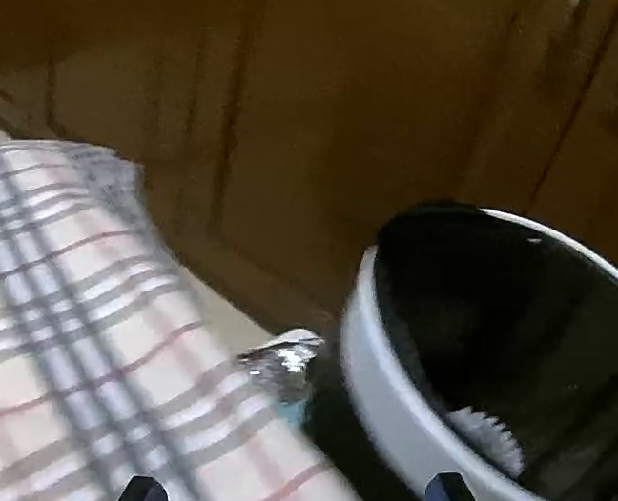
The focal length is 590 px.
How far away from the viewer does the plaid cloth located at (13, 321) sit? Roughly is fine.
Maybe 9 in.

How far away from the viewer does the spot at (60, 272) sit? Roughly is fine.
Maybe 10 in.

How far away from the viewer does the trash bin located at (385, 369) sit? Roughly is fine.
Maybe 9 in.

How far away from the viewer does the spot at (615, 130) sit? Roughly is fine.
Maybe 19 in.

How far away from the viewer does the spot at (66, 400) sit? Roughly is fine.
Maybe 8 in.

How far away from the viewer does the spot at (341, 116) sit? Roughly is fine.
Maybe 26 in.

